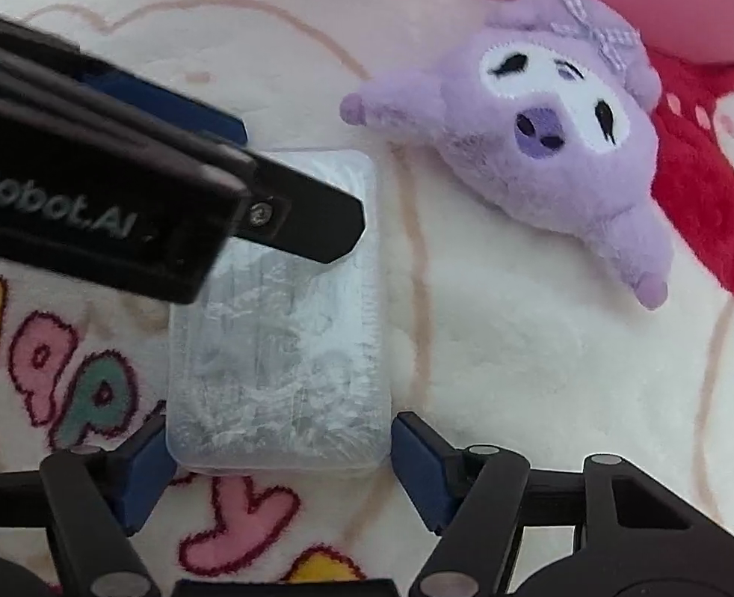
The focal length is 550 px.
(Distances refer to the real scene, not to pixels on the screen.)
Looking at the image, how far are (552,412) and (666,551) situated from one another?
0.328ft

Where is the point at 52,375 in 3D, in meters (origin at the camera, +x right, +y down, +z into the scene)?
(-0.099, 0.025, 0.154)

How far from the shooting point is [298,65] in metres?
0.187

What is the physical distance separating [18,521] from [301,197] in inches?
3.34

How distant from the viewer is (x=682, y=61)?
20.0cm

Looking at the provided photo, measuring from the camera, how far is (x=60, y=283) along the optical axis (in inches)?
6.44

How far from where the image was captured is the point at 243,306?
13.2 cm

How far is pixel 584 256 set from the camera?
0.169 m

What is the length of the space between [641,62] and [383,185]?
102 mm

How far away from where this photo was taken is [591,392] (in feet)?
0.521

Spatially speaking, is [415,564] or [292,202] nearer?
[292,202]

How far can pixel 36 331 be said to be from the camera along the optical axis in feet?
0.518

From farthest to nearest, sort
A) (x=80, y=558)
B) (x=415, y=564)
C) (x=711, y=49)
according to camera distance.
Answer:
(x=711, y=49) > (x=415, y=564) > (x=80, y=558)

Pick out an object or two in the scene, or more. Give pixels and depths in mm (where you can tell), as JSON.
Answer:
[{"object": "clear plastic packet", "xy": [282, 322]}, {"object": "purple plush", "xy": [529, 135], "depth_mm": 149}]

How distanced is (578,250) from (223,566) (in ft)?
0.473

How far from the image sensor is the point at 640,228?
14.6 centimetres

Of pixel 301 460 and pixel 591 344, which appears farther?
pixel 591 344

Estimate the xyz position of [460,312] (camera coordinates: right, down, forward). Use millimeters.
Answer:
(28, 4, 164)
